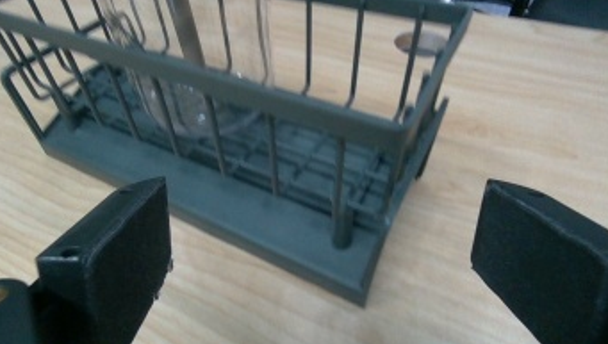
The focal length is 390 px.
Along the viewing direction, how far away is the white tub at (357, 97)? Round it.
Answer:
Not in frame
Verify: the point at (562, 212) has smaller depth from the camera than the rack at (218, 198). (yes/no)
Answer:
Yes
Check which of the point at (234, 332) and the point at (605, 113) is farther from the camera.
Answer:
The point at (605, 113)
